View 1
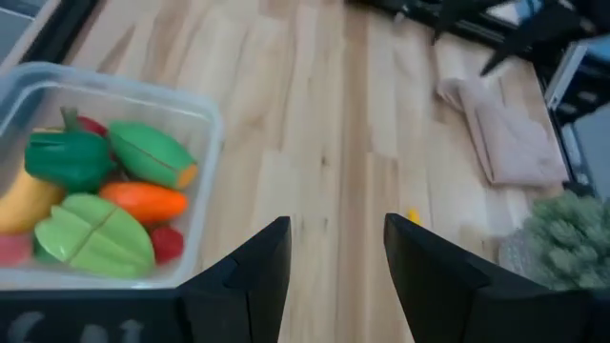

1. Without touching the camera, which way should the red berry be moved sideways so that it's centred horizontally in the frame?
right
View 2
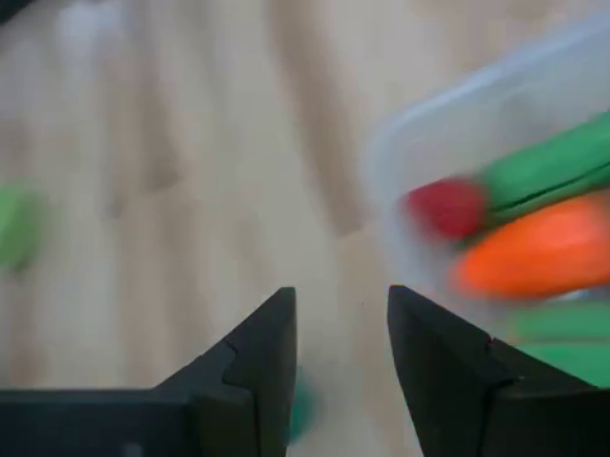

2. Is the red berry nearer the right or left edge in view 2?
right
